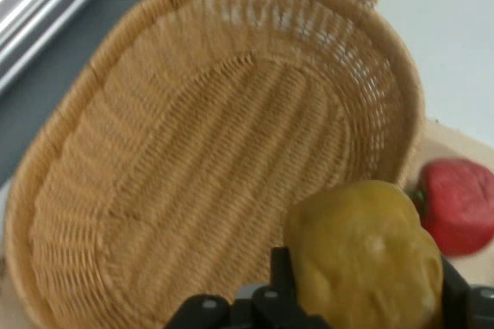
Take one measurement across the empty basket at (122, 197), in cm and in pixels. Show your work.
True span ≈ 34.5 cm
Edge pixels: (14, 283), (374, 11)
Span in pixels = √((374 - 14)² + (283 - 11)²) = 451 px
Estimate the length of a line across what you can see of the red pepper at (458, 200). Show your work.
True span ≈ 7.6 cm
Edge pixels: (456, 158), (461, 254)
Span in pixels = √((461 - 456)² + (254 - 158)²) = 96 px
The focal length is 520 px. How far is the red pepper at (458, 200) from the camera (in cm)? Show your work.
Distance from the camera = focal length · true span / span in pixels = 520 · 7.6 / 96 = 41.2 cm
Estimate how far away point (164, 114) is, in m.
0.480
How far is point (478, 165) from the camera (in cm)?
41.1
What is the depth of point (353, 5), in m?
0.445
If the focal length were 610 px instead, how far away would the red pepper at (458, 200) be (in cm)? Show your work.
Distance from the camera = focal length · true span / span in pixels = 610 · 7.6 / 96 = 48.3 cm
